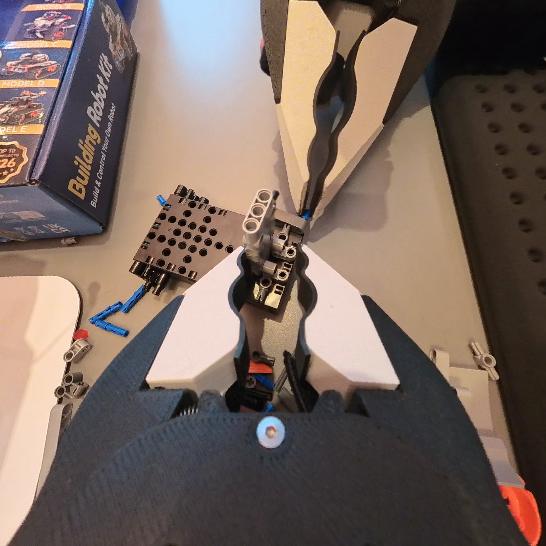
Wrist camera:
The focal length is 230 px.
what is distance of pixel (225,271) to the camera
A: 64 mm
B: 108 mm
C: 182 mm

B

What's the as-the-crow-flies distance from pixel (74,215) to pixel (420,113)?
A: 306 mm
B: 155 mm
C: 605 mm

A

How far is pixel (501,140) from where the picture was taken?
A: 178 mm
B: 275 mm

A

camera to pixel (497,368) distance pls
A: 562 mm
B: 148 mm
C: 76 mm
D: 288 mm

B

